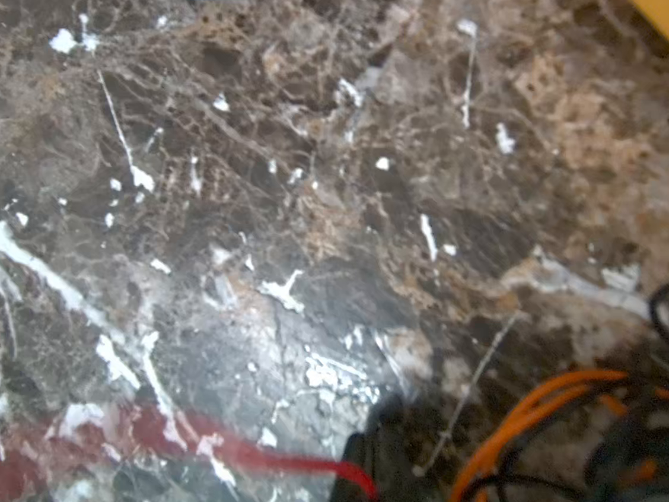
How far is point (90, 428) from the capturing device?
0.445 ft

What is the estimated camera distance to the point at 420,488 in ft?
0.316

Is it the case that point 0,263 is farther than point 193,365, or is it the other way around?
point 0,263

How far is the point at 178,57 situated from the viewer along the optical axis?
12.1cm

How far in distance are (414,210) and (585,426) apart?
0.058m

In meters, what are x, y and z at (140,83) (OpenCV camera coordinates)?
(-0.059, -0.048, 0.126)

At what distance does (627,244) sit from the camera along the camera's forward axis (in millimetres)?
78

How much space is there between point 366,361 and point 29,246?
0.121 meters

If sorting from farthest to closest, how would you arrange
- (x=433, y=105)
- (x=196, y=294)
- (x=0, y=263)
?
(x=0, y=263) > (x=196, y=294) > (x=433, y=105)

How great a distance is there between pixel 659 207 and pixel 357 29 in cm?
8.0

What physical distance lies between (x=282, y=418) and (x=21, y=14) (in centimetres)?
15.6

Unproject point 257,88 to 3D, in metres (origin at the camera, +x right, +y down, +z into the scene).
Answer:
(-0.021, -0.042, 0.111)

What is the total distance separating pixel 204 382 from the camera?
0.119m

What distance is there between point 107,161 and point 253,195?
2.12 inches

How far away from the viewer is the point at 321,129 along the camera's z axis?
104 millimetres

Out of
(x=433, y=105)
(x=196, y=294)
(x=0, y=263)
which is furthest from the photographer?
(x=0, y=263)

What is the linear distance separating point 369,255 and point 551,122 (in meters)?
0.051

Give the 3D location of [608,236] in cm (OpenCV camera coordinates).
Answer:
(5.9, -0.3, 7.9)

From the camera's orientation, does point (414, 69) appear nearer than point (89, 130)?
Yes

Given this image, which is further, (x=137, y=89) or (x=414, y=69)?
(x=137, y=89)

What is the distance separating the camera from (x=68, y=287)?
13.9cm

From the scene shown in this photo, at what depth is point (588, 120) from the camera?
0.262 ft

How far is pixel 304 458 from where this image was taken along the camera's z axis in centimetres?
10.8
